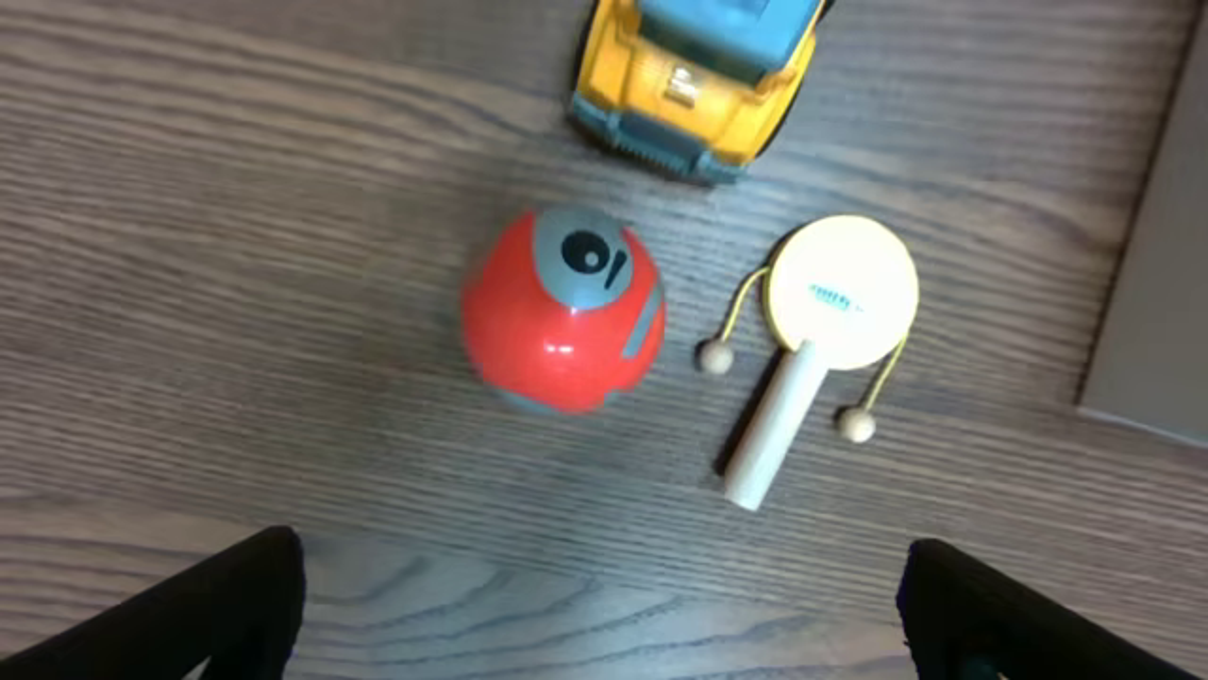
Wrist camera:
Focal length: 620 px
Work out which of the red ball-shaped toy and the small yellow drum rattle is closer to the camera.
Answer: The red ball-shaped toy
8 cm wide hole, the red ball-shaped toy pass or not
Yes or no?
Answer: Yes
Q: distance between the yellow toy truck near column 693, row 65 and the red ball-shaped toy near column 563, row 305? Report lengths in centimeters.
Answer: 6.9 cm
